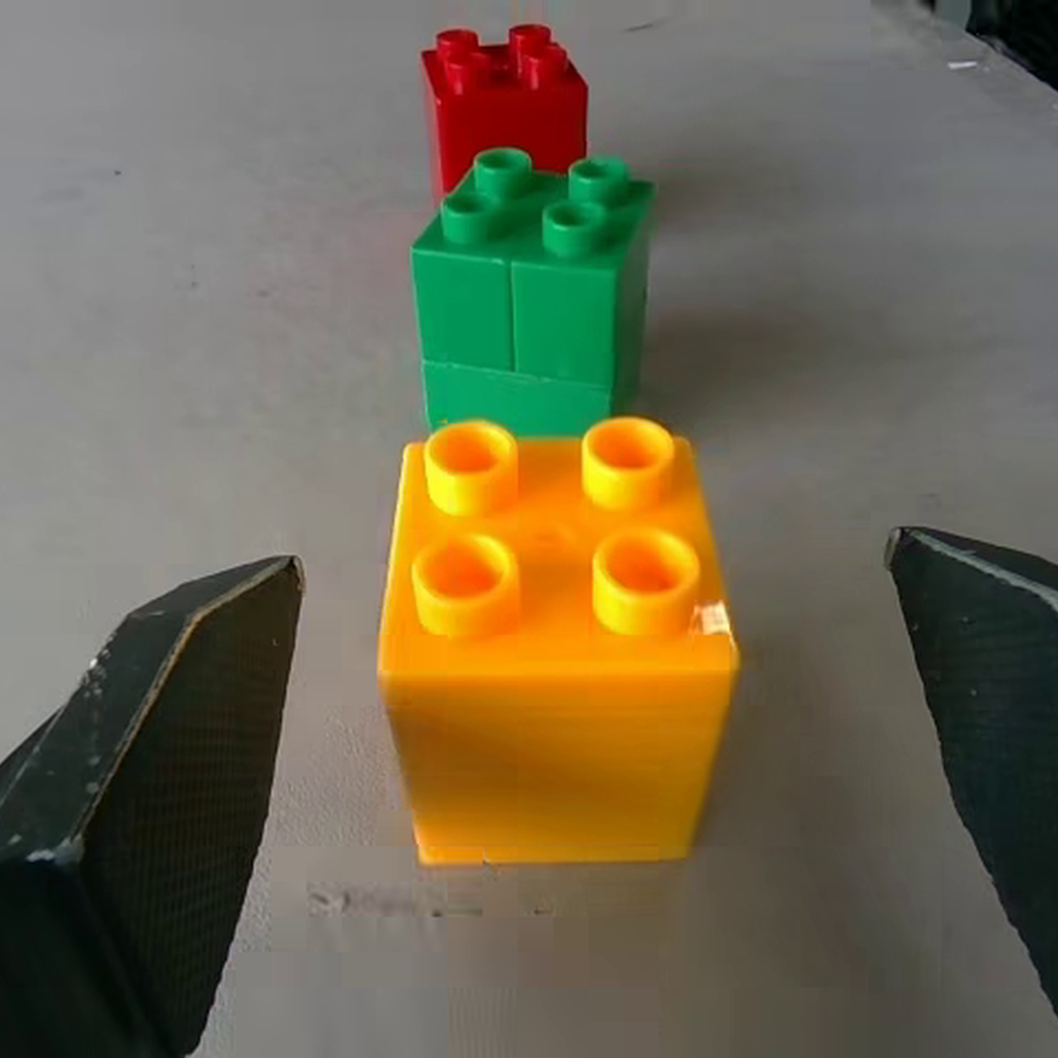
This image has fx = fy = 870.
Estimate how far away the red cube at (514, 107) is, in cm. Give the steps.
Actual size ≈ 3.2 cm
Edge pixels: (429, 115), (584, 101)
Size in pixels = √((584 - 429)² + (115 - 101)²) = 156 px
Distance from the camera = focal length × actual size / size in pixels = 870 × 3.2 / 156 = 17.8 cm
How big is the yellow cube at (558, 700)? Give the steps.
Actual size ≈ 4.8 cm
Edge pixels: (555, 440), (561, 861)
Size in pixels = √((561 - 555)² + (861 - 440)²) = 421 px
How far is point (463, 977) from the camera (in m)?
0.09
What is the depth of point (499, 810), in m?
0.09
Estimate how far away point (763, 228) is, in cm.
20.4
